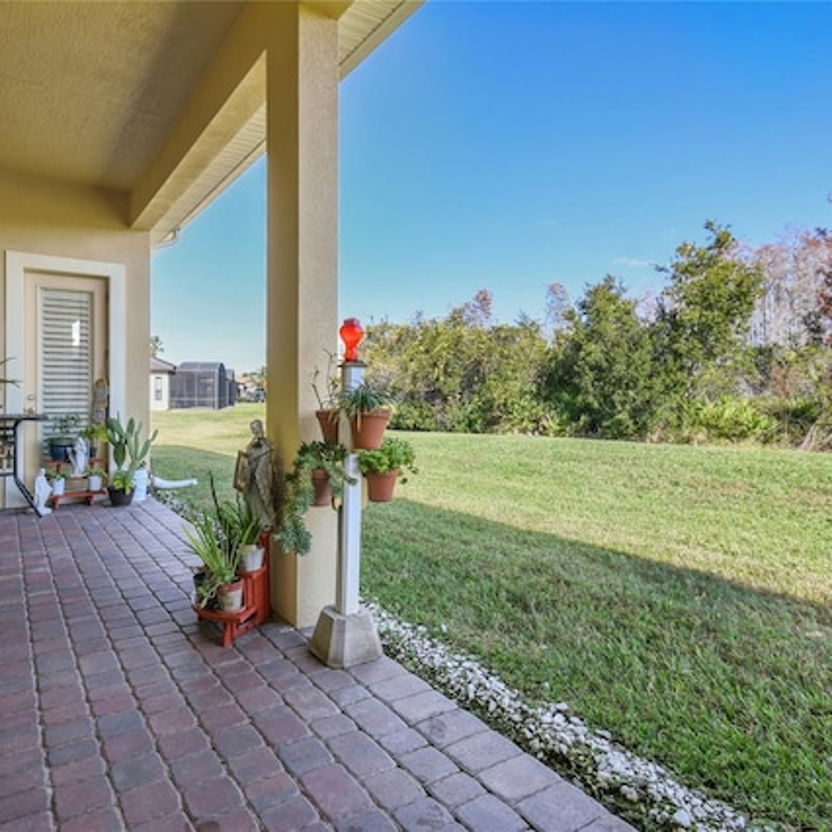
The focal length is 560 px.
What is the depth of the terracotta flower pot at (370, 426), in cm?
216.4
